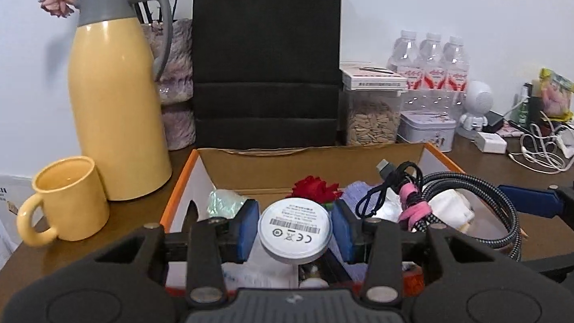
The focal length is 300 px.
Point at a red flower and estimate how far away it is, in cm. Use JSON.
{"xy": [315, 188], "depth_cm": 31.4}
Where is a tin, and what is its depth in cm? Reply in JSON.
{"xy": [425, 130], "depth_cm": 52.5}
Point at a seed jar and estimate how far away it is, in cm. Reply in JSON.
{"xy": [371, 116], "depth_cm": 52.4}
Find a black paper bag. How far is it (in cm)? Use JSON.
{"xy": [267, 63], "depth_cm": 49.1}
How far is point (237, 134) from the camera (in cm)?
52.8
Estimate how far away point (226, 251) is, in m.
0.099
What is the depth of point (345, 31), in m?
0.584
